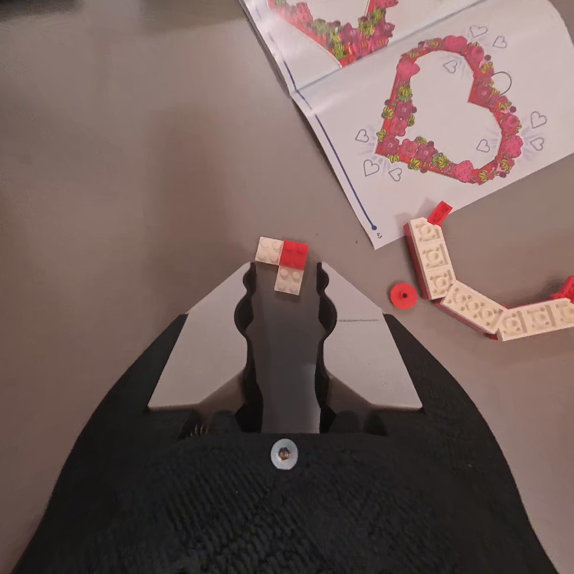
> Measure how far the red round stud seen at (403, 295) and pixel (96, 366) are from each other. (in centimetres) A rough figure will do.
approximately 20 cm
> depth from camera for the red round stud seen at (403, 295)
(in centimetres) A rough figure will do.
approximately 15 cm
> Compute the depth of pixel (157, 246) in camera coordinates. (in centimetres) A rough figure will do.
approximately 16 cm
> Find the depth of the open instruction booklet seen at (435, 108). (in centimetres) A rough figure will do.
approximately 16 cm
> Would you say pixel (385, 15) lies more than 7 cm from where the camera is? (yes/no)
yes
